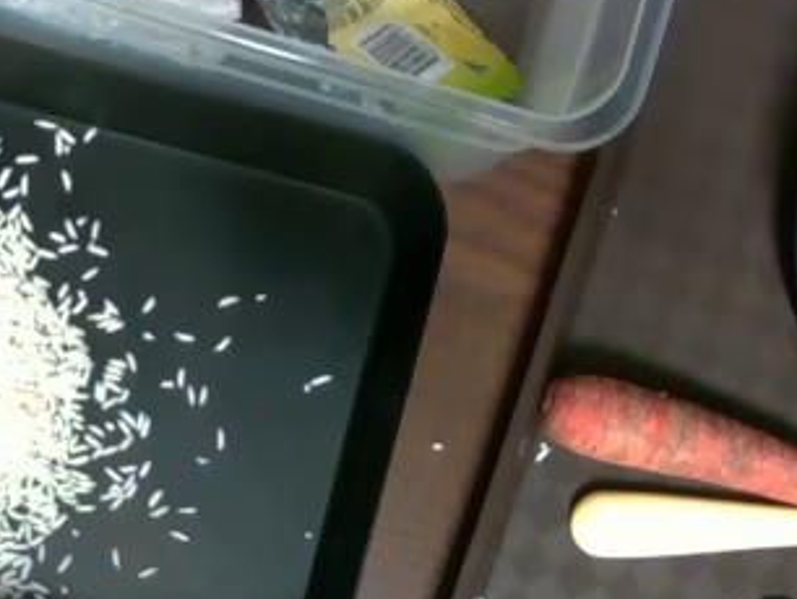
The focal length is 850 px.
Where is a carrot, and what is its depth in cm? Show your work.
Position in the image: (618, 423)
Edges: (710, 482), (728, 419)
Size in the image = √((728 - 710)² + (482 - 419)²) = 66 px
Physical size ≈ 2.1 cm
Depth = focal length · physical size / size in the image = 850 · 2.1 / 66 = 27.0 cm
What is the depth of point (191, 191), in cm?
28.1
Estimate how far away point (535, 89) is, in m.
0.267
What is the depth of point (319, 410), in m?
0.285
